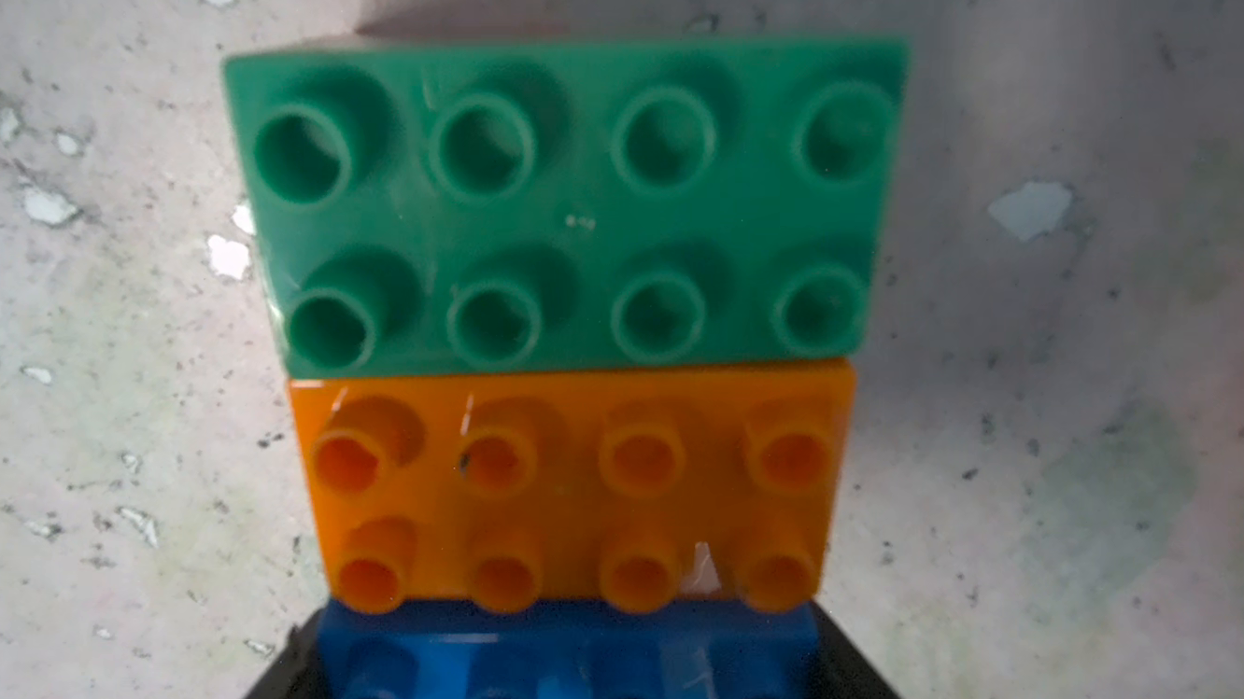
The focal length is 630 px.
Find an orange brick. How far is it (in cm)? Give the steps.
Position in the image: (500, 493)
Edge pixels: (313, 503), (836, 484)
Size in the image = √((836 − 313)² + (503 − 484)²) = 523 px
Actual size ≈ 6.0 cm
Depth = focal length × actual size / size in the image = 630 × 6.0 / 523 = 7.2 cm
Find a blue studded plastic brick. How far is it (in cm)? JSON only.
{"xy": [569, 691], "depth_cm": 8.3}
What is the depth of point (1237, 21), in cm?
9.1
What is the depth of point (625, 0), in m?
0.09
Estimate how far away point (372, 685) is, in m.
0.08
